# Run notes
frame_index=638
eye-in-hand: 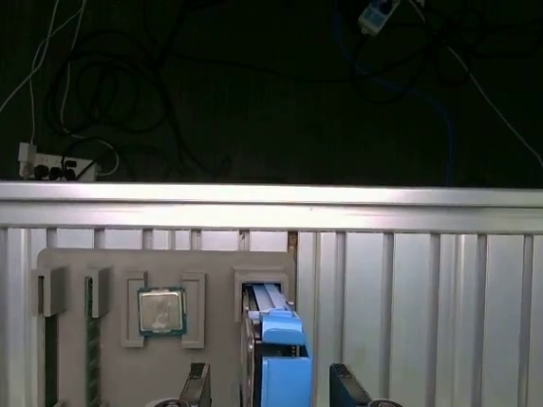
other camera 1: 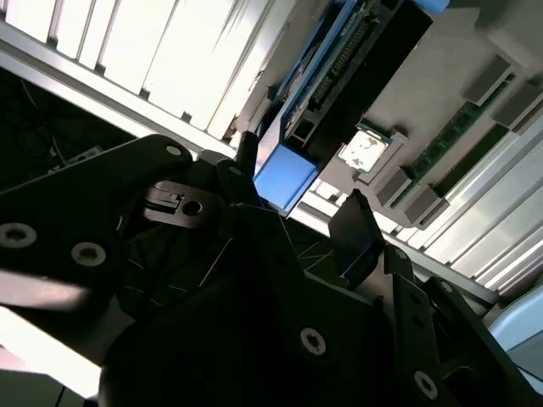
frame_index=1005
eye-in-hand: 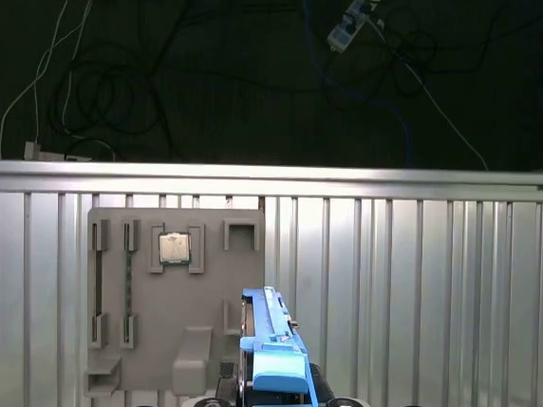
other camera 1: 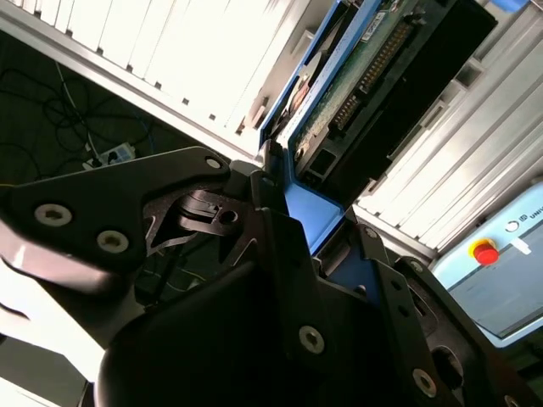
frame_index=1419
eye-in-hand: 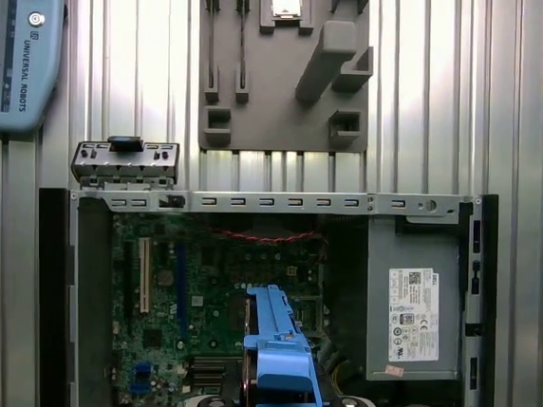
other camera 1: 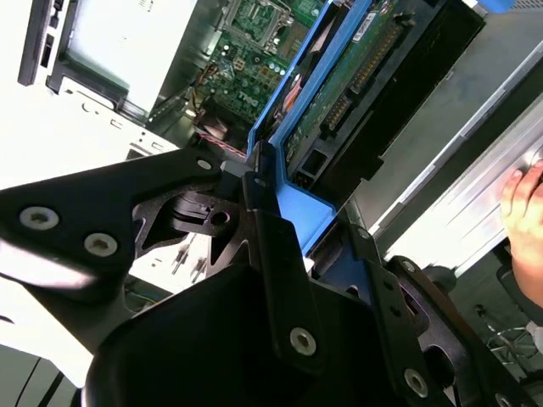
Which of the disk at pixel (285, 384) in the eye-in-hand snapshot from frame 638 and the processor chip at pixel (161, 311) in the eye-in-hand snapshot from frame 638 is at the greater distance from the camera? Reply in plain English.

As for the disk at pixel (285, 384) in the eye-in-hand snapshot from frame 638 and the processor chip at pixel (161, 311) in the eye-in-hand snapshot from frame 638, the farther away is the processor chip.

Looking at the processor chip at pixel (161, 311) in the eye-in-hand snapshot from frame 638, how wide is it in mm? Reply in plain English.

The estimated width of the processor chip at pixel (161, 311) in the eye-in-hand snapshot from frame 638 is 35 mm.

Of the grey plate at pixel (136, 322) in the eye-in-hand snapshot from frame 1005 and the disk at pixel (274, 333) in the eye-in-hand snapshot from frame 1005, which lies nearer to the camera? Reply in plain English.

Between the disk at pixel (274, 333) in the eye-in-hand snapshot from frame 1005 and the grey plate at pixel (136, 322) in the eye-in-hand snapshot from frame 1005, the nearer to the camera turns out to be the disk.

